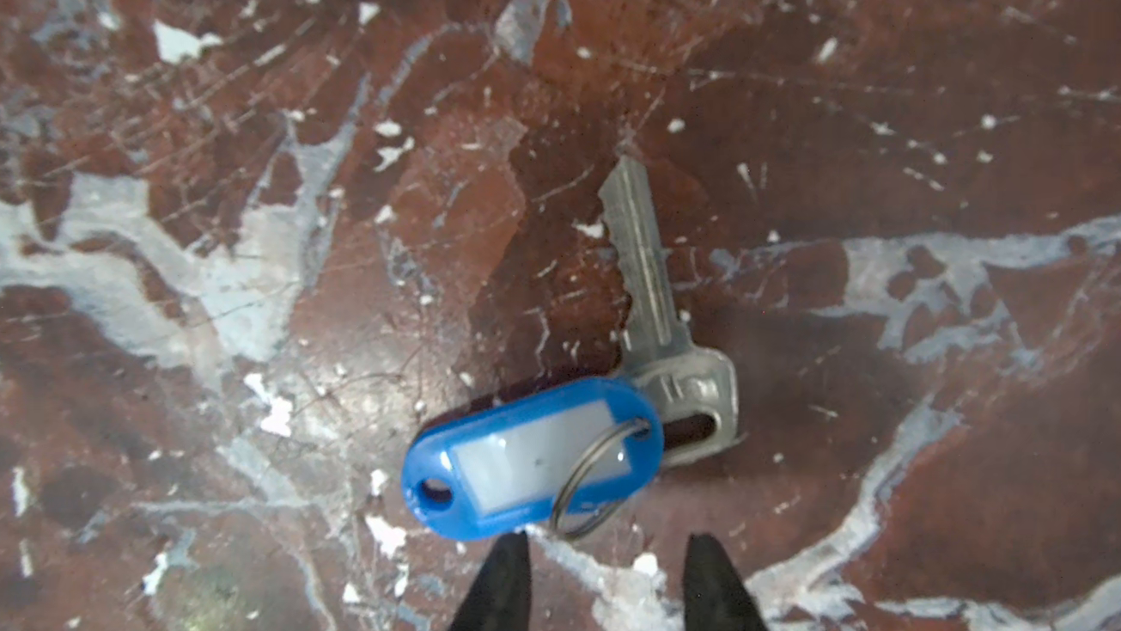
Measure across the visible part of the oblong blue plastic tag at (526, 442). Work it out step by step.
Actual size ≈ 2.1 cm
Endpoints: (513, 402), (550, 514)
Size in pixels = √((550 − 513)² + (514 − 402)²) = 118 px
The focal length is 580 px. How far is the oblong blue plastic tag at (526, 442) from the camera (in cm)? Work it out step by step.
Distance from the camera = focal length × actual size ÷ size in pixels = 580 × 2.1 ÷ 118 = 10.3 cm
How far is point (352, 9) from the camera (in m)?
0.087
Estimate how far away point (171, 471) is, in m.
0.106
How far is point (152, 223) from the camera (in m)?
0.094
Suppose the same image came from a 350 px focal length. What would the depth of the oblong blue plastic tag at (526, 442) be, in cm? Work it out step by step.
Distance from the camera = focal length × actual size ÷ size in pixels = 350 × 2.1 ÷ 118 = 6.2 cm
